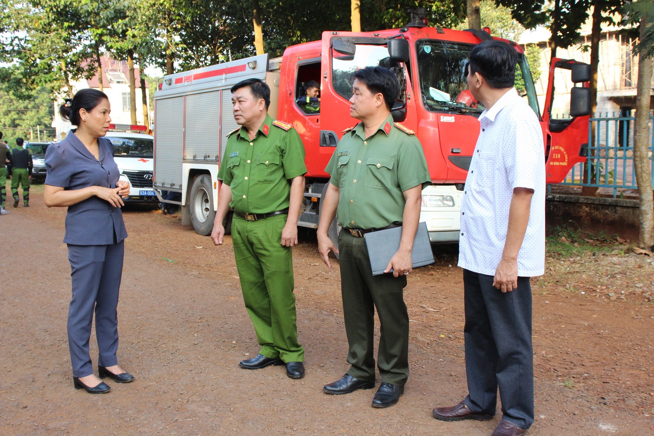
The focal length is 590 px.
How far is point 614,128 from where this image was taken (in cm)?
880

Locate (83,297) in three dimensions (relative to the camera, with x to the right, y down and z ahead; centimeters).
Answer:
(-151, 49, 363)

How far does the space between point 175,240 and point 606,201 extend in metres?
6.93

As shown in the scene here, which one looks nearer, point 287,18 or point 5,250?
point 5,250

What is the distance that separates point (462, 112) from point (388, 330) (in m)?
3.82

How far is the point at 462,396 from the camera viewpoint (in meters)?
3.62

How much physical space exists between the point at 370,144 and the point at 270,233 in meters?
0.96

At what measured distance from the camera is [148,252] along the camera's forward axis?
888cm

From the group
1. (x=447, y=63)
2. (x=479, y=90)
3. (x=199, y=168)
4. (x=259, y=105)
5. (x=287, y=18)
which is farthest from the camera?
(x=287, y=18)

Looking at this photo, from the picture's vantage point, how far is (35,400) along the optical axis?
11.6 feet

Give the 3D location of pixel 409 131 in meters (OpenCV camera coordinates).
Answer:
(0.48, -0.50, 3.41)

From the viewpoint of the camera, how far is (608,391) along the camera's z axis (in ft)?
12.1

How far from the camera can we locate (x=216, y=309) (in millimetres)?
5656

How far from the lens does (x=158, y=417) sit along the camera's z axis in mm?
3314

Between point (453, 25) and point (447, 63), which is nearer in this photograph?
point (447, 63)

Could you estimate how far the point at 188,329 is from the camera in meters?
5.01

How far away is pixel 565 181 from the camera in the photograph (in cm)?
919

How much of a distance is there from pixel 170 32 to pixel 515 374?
19184 mm

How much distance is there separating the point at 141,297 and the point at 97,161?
2.73 metres

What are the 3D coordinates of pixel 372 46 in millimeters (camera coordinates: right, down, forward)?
(532, -1979, 6770)

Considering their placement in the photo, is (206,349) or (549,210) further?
(549,210)

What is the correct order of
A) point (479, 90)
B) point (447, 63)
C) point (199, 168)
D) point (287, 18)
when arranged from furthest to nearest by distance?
point (287, 18) → point (199, 168) → point (447, 63) → point (479, 90)

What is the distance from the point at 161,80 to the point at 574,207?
8.17 metres
